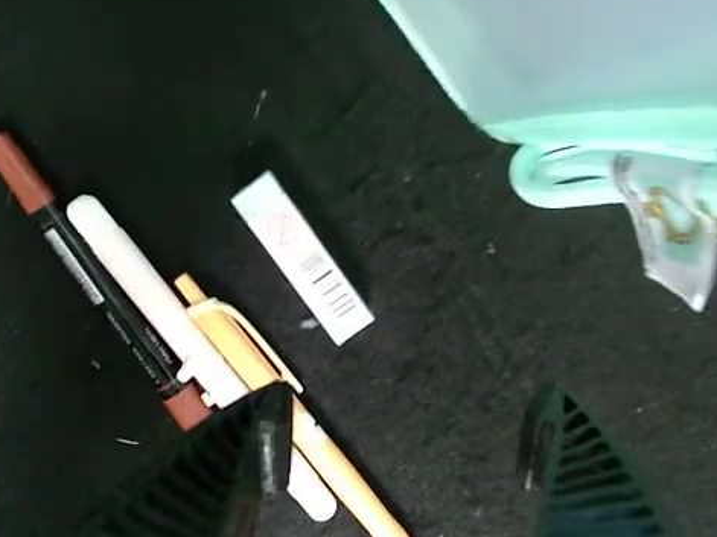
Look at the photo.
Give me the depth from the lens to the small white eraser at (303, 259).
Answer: I'd say 9.4 inches.
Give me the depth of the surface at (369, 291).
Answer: I'd say 9.8 inches.
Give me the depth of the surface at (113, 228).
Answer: I'd say 9.1 inches.
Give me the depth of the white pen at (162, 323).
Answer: I'd say 9.2 inches.
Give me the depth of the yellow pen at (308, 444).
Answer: I'd say 9.8 inches.
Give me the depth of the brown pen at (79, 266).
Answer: I'd say 9.1 inches.
